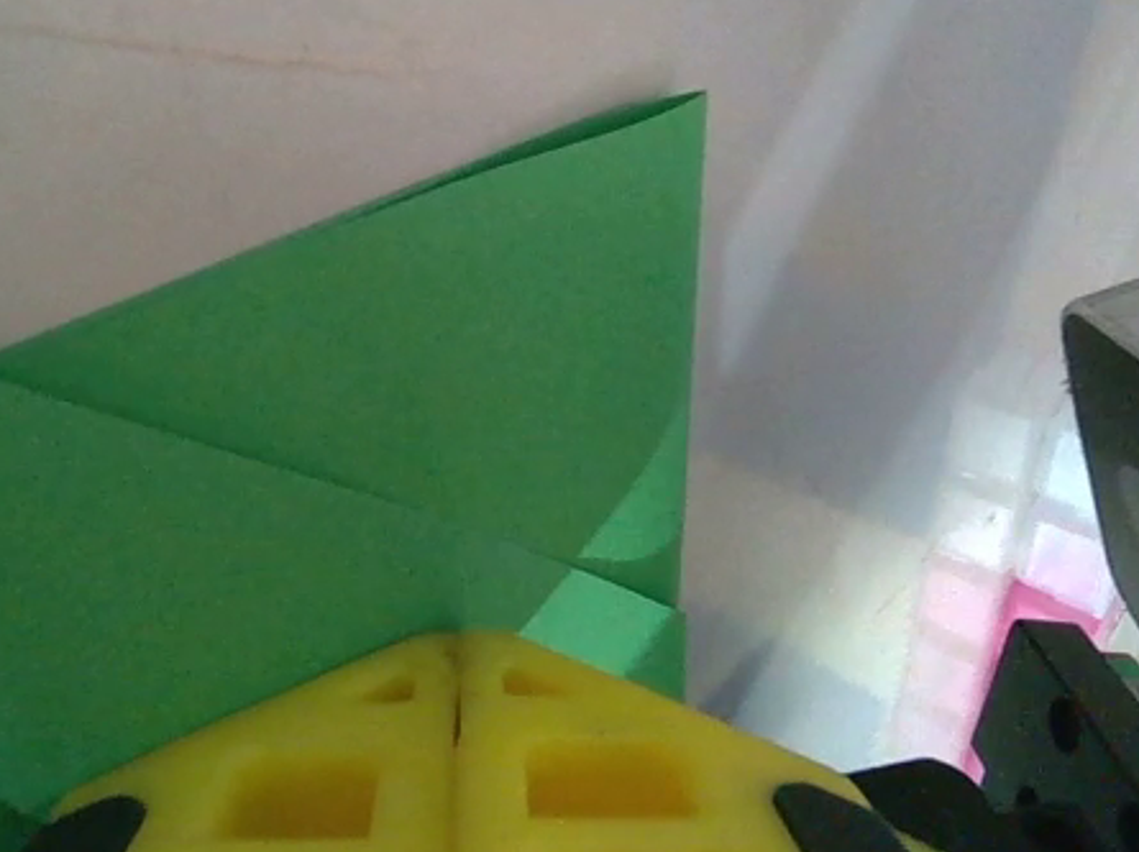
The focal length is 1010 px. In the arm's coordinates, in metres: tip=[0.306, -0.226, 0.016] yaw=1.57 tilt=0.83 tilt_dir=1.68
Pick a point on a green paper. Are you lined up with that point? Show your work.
Green paper: pixel (26, 587)
Going straight down, the gripper lands at: (446, 677)
Error right in the image: about -0.036 m
Error up in the image: about 0.030 m
Image right, in the arm's axes = (cos(yaw), sin(yaw)) = (cos(1.57), sin(1.57)) = (0.001, 1.000)
Image up, in the arm's axes = (-sin(yaw), cos(yaw)) = (-1.000, 0.001)
Move = error right * image right + error up * image up = -0.036 * (0.001, 1.000) + 0.030 * (-1.000, 0.001) = (-0.030, -0.036) m
New position = tip + move = (0.306, -0.226) + (-0.030, -0.036) = (0.276, -0.262) m
Distance to move = sqrt((-0.030)^2 + (-0.036)^2) = 0.047 m
Lined up (within 0.02 m)? 0.047 >= 0.02, so no
